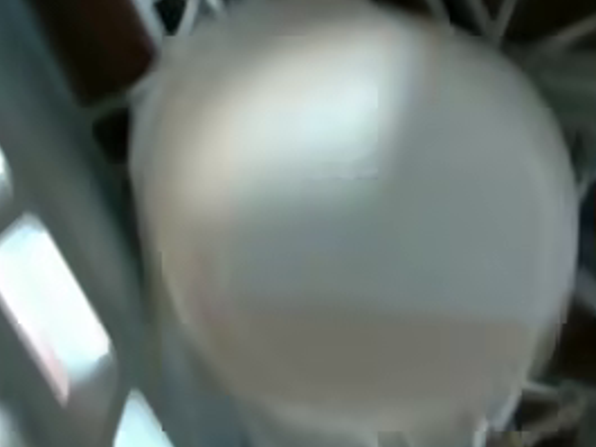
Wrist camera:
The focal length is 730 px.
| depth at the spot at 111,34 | 7.1 in. |
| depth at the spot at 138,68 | 7.2 in. |
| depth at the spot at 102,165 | 6.8 in. |
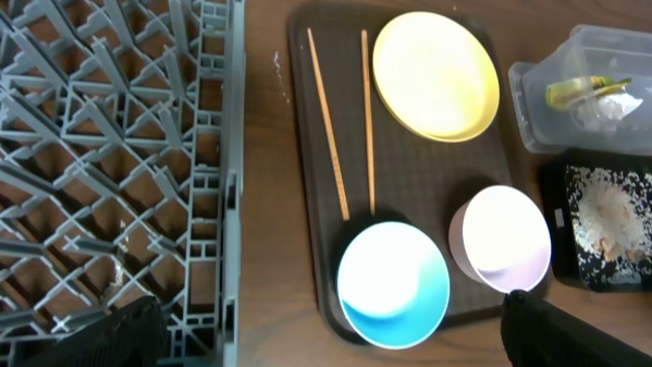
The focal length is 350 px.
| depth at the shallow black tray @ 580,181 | 19.8 in. |
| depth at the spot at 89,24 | 14.0 in. |
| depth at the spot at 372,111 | 17.2 in. |
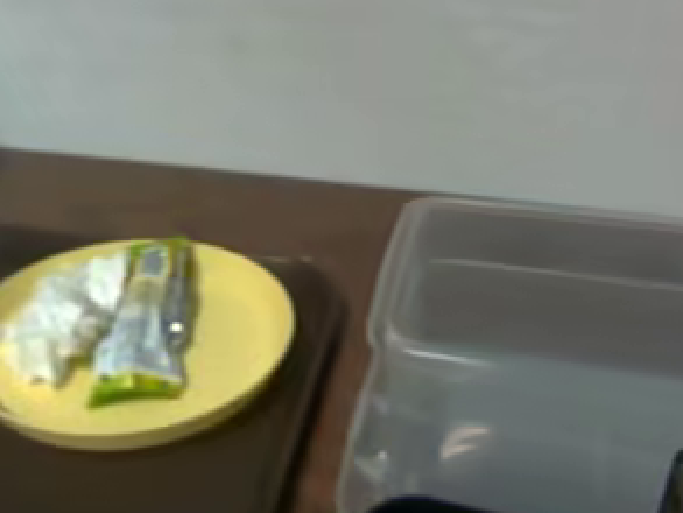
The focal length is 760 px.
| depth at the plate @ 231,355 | 16.4 in. |
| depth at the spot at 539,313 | 15.2 in. |
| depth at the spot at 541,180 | 23.3 in. |
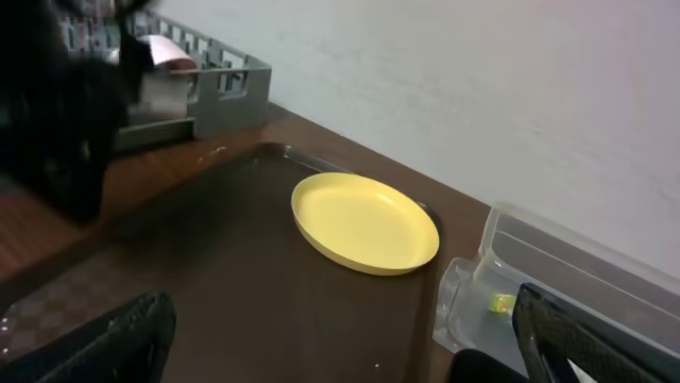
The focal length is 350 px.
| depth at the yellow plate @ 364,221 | 17.0 in. |
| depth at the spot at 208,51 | 25.5 in. |
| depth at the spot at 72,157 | 8.4 in. |
